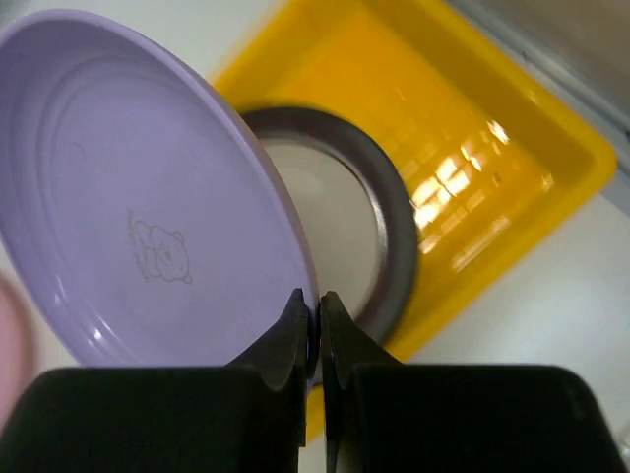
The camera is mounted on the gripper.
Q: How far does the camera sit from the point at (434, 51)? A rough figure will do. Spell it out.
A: Two hundred ninety-one millimetres.
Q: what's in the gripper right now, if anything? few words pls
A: a light purple plate
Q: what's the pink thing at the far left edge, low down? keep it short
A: a pink rounded object, mostly out of frame
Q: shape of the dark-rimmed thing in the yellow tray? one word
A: round
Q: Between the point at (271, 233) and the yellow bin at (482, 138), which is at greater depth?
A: The yellow bin at (482, 138).
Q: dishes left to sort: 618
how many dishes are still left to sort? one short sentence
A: There are 618 dishes left to sort.
